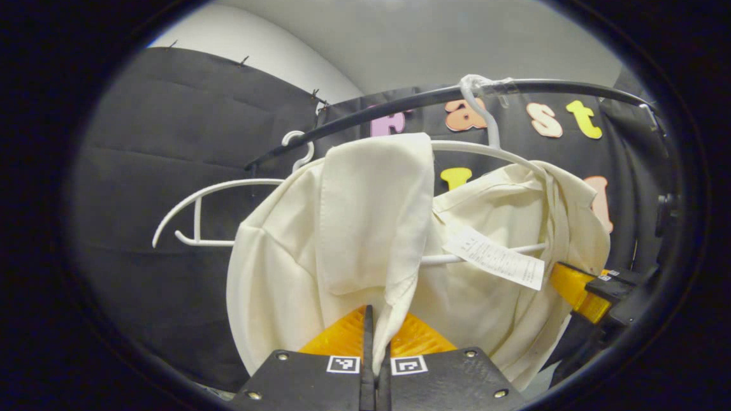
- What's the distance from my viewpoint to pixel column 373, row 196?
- It's roughly 111 millimeters from the lens.
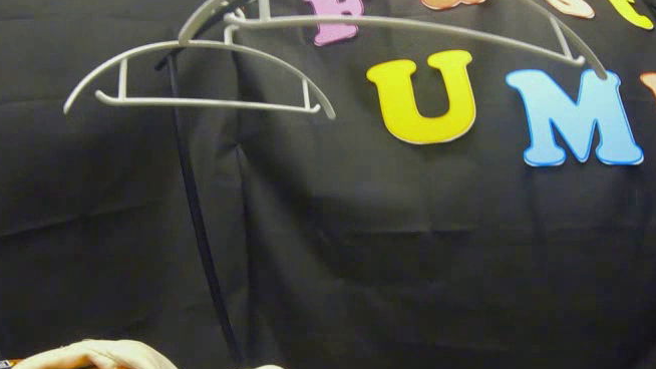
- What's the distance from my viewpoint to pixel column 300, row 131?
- It's roughly 1018 millimeters from the lens.
